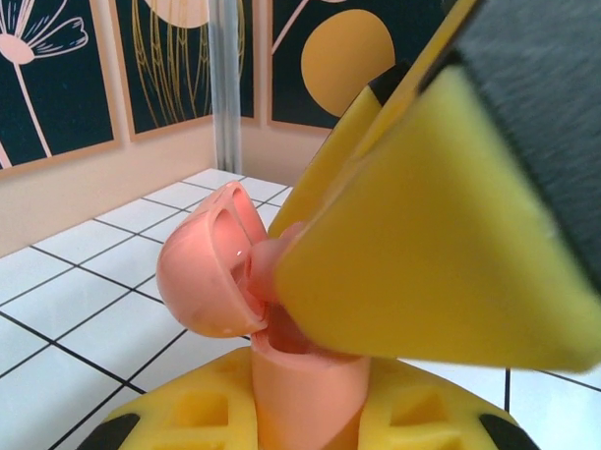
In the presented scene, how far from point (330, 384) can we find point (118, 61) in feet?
2.163

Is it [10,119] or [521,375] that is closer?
[521,375]

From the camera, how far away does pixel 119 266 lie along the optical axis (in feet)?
1.620

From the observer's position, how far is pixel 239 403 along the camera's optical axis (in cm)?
7.1

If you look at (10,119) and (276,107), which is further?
(276,107)

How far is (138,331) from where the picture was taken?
0.392 m

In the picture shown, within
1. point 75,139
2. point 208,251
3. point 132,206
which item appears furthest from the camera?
point 132,206

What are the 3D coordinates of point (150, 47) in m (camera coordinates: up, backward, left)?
(0.293, -0.639, 0.247)

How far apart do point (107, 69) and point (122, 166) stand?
0.495 ft

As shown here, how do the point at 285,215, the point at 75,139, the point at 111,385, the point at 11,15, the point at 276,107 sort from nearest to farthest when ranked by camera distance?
the point at 285,215 < the point at 111,385 < the point at 11,15 < the point at 75,139 < the point at 276,107

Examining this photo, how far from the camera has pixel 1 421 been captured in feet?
0.972

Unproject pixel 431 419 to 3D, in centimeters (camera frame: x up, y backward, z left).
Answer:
(-3.6, -7.1, -2.4)

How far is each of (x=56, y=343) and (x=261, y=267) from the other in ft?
1.302

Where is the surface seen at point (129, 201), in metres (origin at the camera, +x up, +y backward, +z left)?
(0.040, -0.672, 0.298)

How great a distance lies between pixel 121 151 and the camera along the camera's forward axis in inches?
24.94

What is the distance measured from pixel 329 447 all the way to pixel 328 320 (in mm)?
30

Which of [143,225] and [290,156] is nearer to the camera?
[143,225]

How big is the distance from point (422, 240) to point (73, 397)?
37.2cm

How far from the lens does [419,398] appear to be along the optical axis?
73 millimetres

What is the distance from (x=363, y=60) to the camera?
68.4cm

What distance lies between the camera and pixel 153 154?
698 millimetres

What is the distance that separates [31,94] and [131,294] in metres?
0.292

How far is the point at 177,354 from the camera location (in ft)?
1.205
